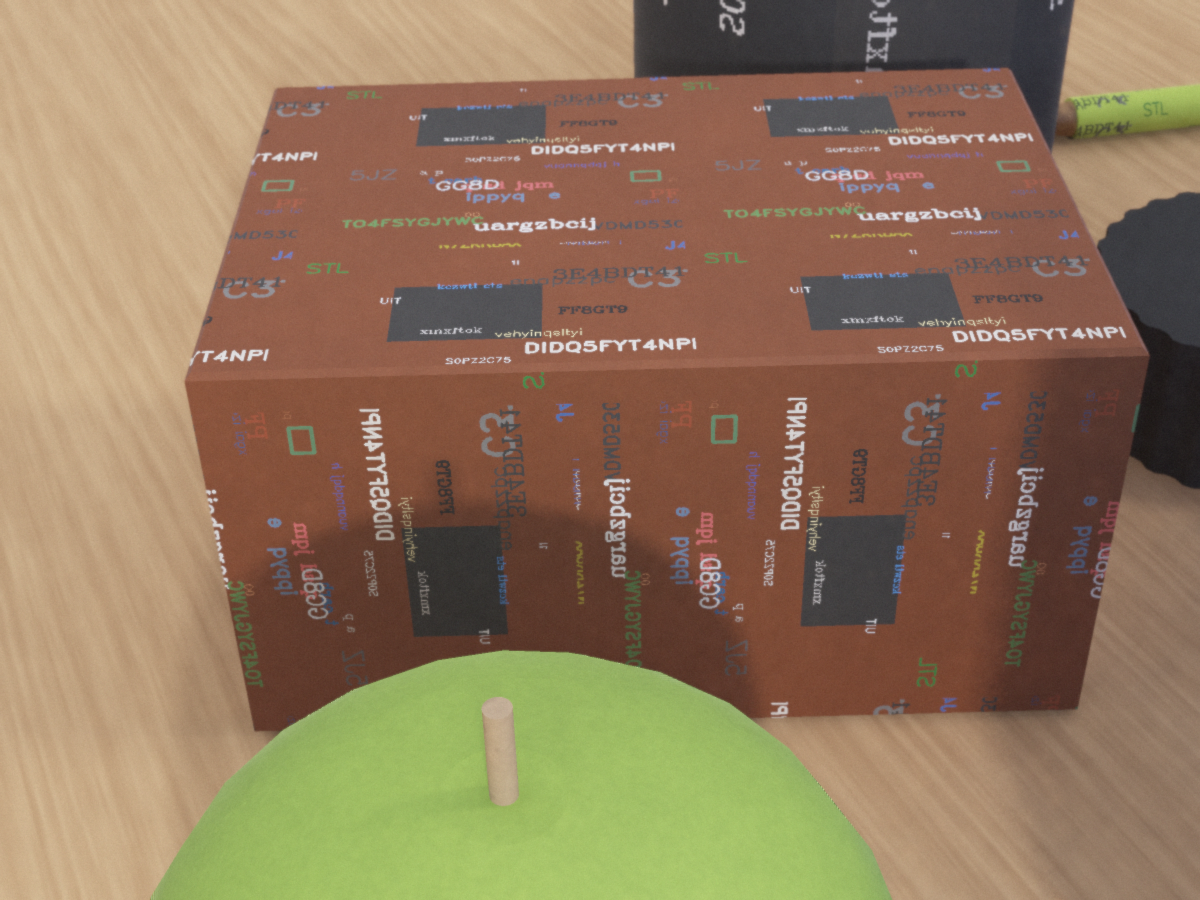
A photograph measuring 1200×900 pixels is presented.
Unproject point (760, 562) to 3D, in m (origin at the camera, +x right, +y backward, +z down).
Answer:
(0.021, -0.229, 0.015)

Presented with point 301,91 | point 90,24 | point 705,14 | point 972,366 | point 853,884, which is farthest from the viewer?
point 90,24

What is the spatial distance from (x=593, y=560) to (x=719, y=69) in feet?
0.388

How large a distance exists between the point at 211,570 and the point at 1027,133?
0.469 feet

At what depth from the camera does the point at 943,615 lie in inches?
9.25

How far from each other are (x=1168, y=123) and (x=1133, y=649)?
172mm

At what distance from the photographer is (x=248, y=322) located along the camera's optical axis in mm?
219

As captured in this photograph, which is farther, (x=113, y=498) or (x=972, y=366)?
(x=113, y=498)

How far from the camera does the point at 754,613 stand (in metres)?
0.234

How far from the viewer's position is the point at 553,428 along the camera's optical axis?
0.706ft

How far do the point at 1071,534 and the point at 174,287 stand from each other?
0.194 metres

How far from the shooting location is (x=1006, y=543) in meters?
0.228

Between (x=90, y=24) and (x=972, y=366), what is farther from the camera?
(x=90, y=24)

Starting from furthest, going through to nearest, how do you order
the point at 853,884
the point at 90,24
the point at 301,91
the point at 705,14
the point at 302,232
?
the point at 90,24, the point at 705,14, the point at 301,91, the point at 302,232, the point at 853,884

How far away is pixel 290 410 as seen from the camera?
21.3 centimetres

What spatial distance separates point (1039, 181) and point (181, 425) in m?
0.154

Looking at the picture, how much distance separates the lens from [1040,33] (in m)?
0.309

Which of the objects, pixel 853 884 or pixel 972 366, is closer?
pixel 853 884

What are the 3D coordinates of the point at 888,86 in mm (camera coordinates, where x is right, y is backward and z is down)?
(45, -270, -57)

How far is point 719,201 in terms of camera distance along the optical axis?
0.792 feet

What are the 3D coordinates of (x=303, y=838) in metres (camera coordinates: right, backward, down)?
(-0.025, -0.145, 0.033)

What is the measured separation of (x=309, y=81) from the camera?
16.58 inches

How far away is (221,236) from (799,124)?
5.87 inches
